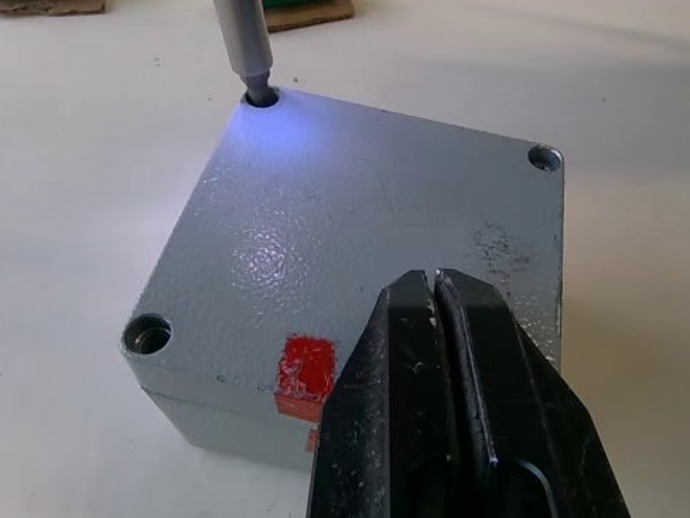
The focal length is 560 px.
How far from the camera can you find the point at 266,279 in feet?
0.341

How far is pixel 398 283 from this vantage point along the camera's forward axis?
0.309 ft

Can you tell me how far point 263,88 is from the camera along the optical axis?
124 millimetres

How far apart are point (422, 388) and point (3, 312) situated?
0.138 meters

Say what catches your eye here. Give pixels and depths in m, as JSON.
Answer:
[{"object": "shallow grey plastic lid", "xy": [349, 251], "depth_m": 0.108}]

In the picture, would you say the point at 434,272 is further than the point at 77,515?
No

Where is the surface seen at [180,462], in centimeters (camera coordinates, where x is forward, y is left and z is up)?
(14.0, 4.0, -5.0)

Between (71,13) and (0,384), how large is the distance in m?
0.150

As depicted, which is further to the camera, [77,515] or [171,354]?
[77,515]

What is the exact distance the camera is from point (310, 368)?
95 mm

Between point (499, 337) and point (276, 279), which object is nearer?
point (499, 337)

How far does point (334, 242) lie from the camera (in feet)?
0.357

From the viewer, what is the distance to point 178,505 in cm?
13.5

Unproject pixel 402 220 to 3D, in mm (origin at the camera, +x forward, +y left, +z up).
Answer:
(112, -12, 8)

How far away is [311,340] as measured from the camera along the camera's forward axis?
0.097 meters

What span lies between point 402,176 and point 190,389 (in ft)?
0.195

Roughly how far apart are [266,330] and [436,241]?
0.037 metres

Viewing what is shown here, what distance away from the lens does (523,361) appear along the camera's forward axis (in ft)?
0.227
